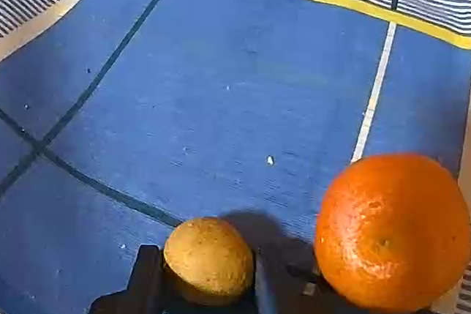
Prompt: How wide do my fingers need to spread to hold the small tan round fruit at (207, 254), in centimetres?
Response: Something like 2 cm.

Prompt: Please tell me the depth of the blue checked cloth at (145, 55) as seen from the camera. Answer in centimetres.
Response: 17 cm or so.

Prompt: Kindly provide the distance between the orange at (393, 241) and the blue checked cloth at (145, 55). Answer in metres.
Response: Estimated: 0.11 m.

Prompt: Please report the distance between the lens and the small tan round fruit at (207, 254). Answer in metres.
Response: Estimated at 0.11 m.

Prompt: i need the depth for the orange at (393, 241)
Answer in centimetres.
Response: It's 9 cm away.

